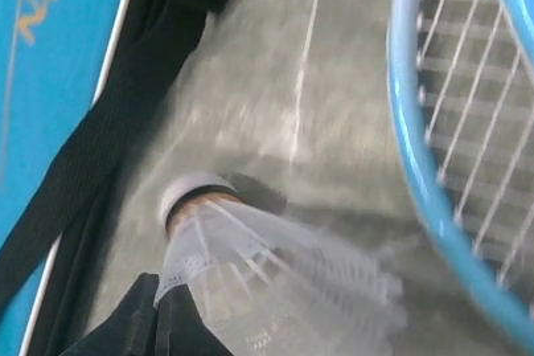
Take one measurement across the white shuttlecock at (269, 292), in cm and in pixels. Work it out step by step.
True size ≈ 7.1 cm
Endpoints: (170, 242), (384, 351)
Apparent size = √((384 - 170)² + (351 - 242)²) = 240 px
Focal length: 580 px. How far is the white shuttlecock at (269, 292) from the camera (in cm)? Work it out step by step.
Distance = focal length · true size / apparent size = 580 · 7.1 / 240 = 17.2 cm
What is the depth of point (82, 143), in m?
0.200
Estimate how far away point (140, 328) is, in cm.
10.3
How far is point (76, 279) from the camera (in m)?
0.225
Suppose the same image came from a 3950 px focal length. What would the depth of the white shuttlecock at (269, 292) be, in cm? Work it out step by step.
Distance = focal length · true size / apparent size = 3950 · 7.1 / 240 = 116.9 cm
